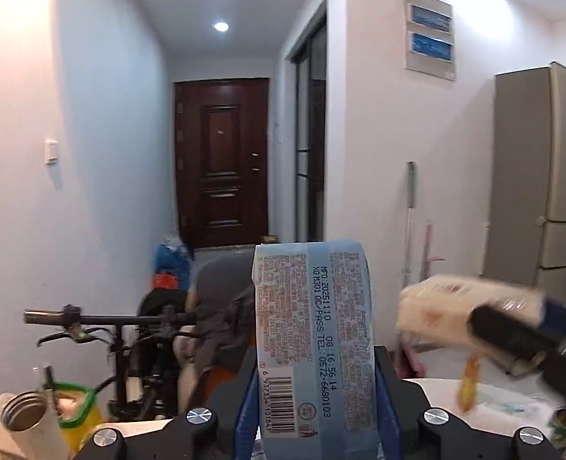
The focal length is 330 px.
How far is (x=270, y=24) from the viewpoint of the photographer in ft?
8.590

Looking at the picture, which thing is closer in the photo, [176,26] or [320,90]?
[320,90]

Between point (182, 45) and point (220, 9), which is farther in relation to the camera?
point (182, 45)

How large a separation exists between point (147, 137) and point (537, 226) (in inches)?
114.80

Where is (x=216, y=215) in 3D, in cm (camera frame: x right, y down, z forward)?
(-86.0, -19.7, 414.8)

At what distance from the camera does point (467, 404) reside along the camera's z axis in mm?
458

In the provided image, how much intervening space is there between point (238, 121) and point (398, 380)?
13.605 feet

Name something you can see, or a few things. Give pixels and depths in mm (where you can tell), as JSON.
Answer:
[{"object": "fridge", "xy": [544, 179], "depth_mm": 1211}, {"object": "metal can", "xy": [21, 416]}, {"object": "tissue pack", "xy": [454, 305], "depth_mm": 139}, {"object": "light blue printed packet", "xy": [314, 353], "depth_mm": 100}, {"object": "bicycle", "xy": [106, 332], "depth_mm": 669}]

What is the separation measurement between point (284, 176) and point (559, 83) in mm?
2700

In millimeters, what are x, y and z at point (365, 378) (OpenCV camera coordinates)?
(27, 48, 95)

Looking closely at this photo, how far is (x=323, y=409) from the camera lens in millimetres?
92

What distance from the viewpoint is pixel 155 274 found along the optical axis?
8.965ft

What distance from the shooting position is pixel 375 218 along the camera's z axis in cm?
156.2

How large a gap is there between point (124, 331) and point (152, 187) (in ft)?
7.808

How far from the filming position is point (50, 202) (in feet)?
3.385

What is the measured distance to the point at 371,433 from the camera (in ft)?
0.290

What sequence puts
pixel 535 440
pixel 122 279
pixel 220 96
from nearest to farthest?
pixel 535 440, pixel 122 279, pixel 220 96

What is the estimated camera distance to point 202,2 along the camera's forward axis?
6.874 feet
